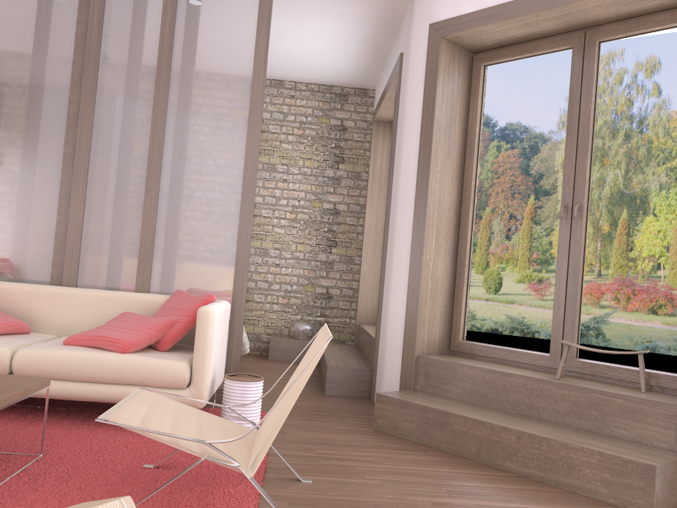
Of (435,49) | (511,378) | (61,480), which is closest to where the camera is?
(61,480)

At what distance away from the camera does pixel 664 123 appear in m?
3.85

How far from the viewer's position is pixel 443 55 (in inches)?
184

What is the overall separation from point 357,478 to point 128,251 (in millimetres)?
2537

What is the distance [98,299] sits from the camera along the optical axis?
447cm

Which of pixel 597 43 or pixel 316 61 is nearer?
pixel 597 43

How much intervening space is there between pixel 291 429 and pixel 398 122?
2605 millimetres

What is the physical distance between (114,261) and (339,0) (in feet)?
9.03

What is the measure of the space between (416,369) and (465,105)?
1999 millimetres

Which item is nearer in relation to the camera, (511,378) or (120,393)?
(120,393)

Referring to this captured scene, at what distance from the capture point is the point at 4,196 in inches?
189

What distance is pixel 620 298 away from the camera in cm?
395

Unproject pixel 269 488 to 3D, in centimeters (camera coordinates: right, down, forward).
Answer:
(-31, 107, 296)

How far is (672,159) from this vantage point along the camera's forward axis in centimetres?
379

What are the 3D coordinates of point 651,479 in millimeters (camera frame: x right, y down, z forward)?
(1458, 1051, 3006)

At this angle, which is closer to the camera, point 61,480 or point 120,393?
point 61,480

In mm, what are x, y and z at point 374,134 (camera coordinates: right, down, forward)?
(403, -1343, 7280)

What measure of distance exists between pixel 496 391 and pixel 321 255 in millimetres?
3843

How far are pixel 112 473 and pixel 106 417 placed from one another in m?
0.62

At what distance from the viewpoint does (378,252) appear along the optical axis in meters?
7.24

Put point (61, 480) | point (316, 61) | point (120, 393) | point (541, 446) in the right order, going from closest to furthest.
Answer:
point (61, 480), point (541, 446), point (120, 393), point (316, 61)

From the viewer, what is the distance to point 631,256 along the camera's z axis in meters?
3.92

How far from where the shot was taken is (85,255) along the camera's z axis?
15.7ft
